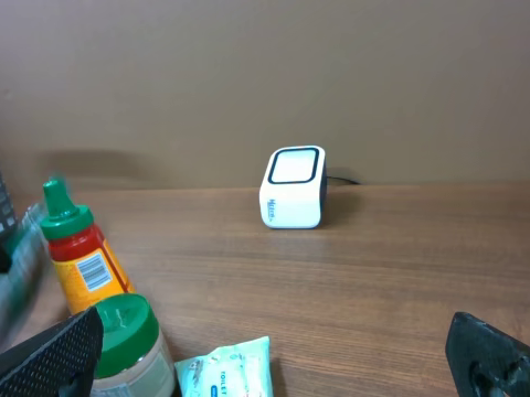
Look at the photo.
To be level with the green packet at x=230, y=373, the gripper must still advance 0.12 m.
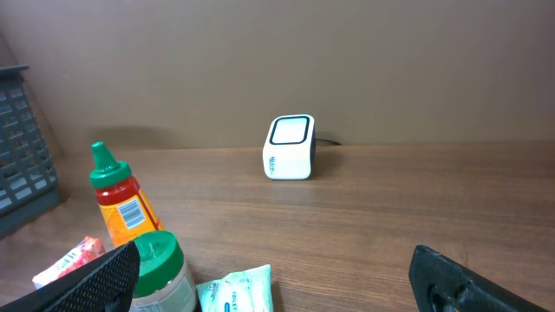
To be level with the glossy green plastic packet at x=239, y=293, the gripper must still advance 0.12 m.
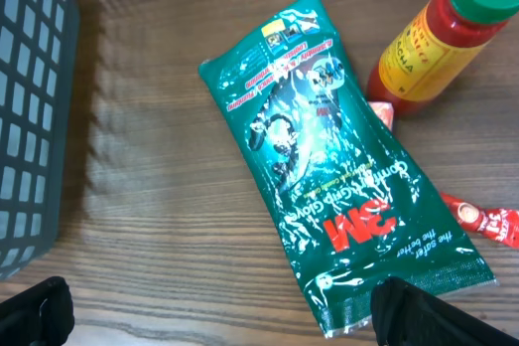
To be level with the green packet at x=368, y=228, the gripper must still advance 0.16 m.
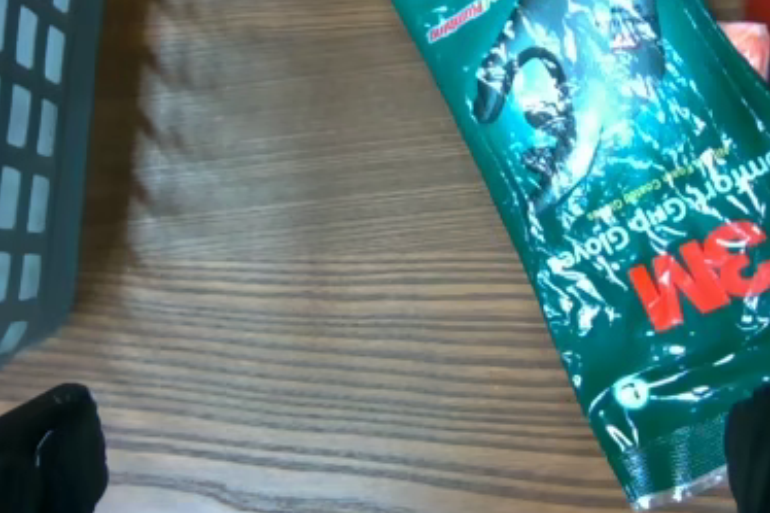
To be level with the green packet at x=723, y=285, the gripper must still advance 0.15 m.
